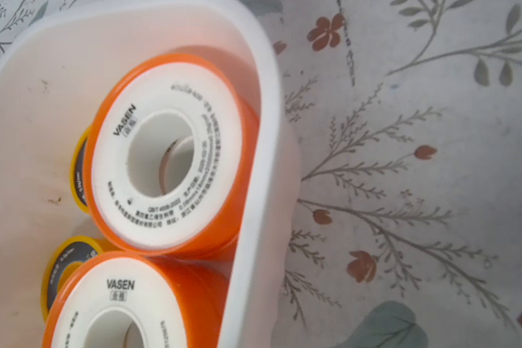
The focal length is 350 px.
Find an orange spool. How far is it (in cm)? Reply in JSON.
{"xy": [173, 133], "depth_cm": 14.1}
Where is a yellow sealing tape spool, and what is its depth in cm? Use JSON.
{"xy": [79, 248], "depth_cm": 18.8}
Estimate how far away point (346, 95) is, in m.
0.15
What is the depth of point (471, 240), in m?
0.12
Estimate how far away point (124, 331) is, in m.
0.14
